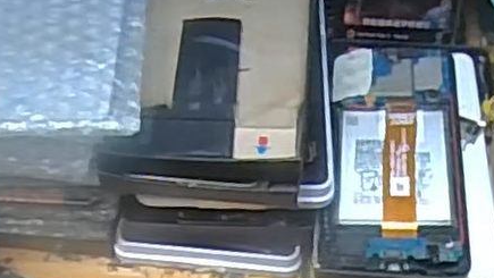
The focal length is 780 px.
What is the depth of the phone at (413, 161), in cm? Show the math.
Opposite edges: (393, 47), (393, 274)
True size parallel to the image plane: about 12.6 cm
Size in pixels = 274 - 47 = 227 px
Depth = focal length * true size / size in pixels = 780 * 12.6 / 227 = 43.3 cm
